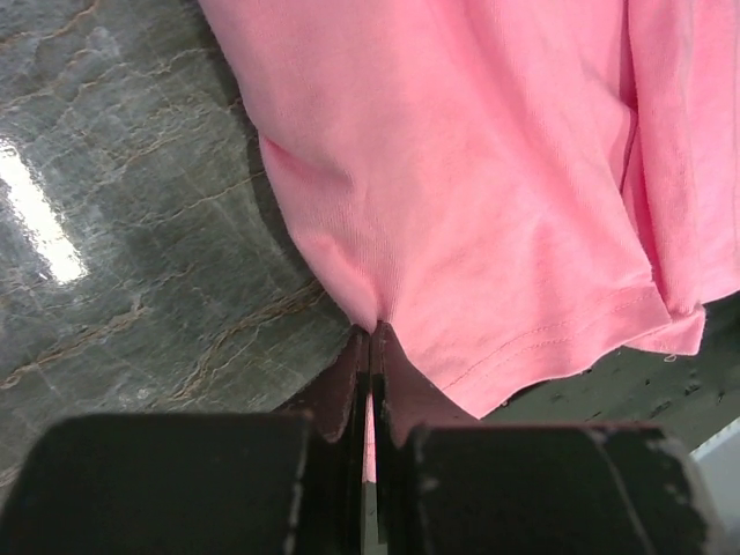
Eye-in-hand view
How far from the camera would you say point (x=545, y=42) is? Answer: It's 5 in away.
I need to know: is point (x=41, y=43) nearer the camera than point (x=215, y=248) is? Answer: yes
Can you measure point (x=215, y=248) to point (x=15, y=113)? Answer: The distance is about 2 in.
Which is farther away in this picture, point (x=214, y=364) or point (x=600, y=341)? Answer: Point (x=600, y=341) is further away.
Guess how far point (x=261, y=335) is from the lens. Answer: Close to 6 in.
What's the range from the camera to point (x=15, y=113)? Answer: Approximately 4 in.
